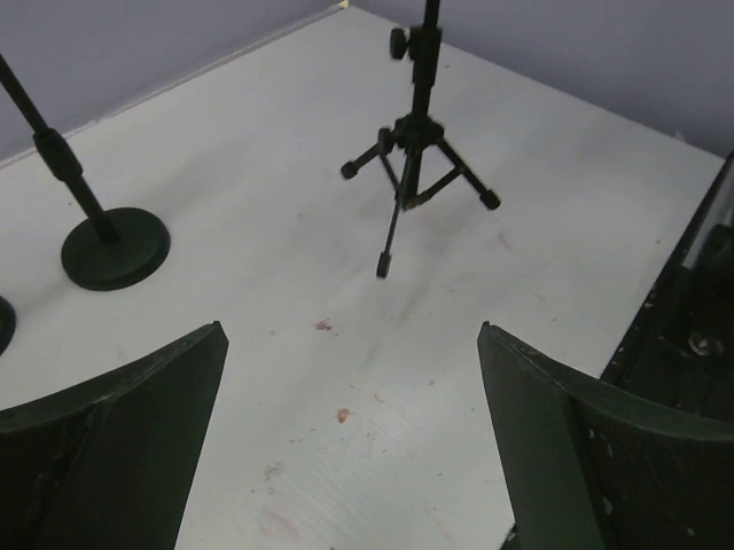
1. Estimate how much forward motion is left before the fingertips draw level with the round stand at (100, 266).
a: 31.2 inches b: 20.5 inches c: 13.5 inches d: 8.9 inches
d
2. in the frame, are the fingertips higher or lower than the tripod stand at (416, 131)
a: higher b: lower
b
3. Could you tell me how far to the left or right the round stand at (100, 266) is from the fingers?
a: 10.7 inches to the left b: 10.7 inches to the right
a
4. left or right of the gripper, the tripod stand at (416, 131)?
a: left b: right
b
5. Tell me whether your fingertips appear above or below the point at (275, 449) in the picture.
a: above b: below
a
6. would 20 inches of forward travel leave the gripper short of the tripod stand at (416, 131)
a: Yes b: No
b
